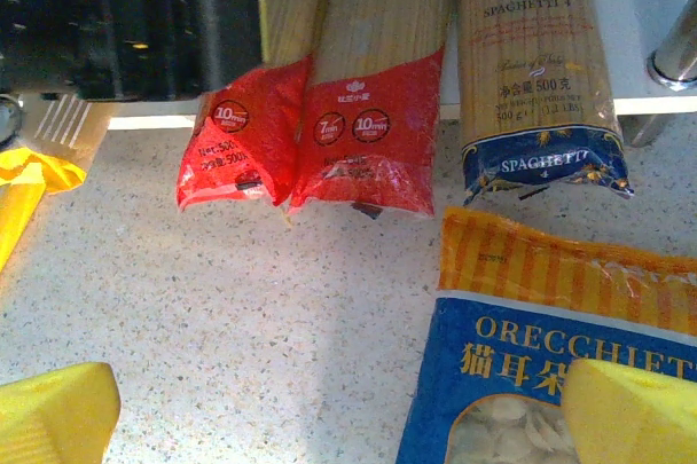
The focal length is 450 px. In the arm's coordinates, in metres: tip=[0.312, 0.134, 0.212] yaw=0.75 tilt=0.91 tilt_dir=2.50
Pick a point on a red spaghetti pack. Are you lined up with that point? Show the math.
Red spaghetti pack: pixel (372, 95)
Going straight down, the gripper lands at: (408, 410)
Gap right in the picture ≈ -0.002 m
Gap up in the picture ≈ 0.158 m
Picture right, in the arm's axes = (cos(yaw), sin(yaw)) = (cos(0.75), sin(0.75)) = (0.732, 0.682)
Picture up, in the arm's axes = (-sin(yaw), cos(yaw)) = (-0.682, 0.732)
Move = gap right · picture right + gap up · picture up = -0.002 · (0.732, 0.682) + 0.158 · (-0.682, 0.732) = (-0.109, 0.114) m
Goal = tip + move = (0.312, 0.134) + (-0.109, 0.114) = (0.203, 0.248) m
Distance to move = √((-0.109)² + 0.114²) = 0.158 m
Lined up (within 0.02 m)? 0.158 ≥ 0.02, so no
